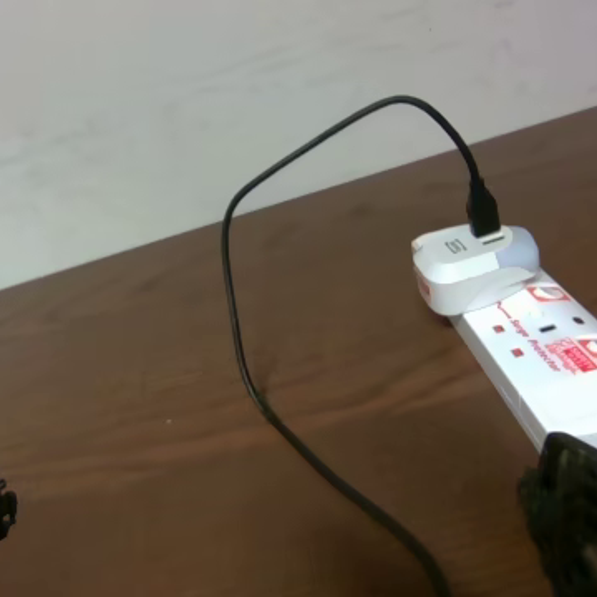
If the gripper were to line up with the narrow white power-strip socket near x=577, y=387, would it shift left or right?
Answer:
Right.
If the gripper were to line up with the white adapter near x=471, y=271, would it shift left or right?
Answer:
Right.
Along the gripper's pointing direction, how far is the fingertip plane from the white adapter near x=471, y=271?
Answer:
22.3 centimeters.
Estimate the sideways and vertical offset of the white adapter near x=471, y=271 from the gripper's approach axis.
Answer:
Right: 12.9 centimeters, down: 4.7 centimeters.
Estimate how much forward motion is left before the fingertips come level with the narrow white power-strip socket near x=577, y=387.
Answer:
14.4 centimeters.
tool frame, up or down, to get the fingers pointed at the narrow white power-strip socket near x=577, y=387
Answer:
Down.
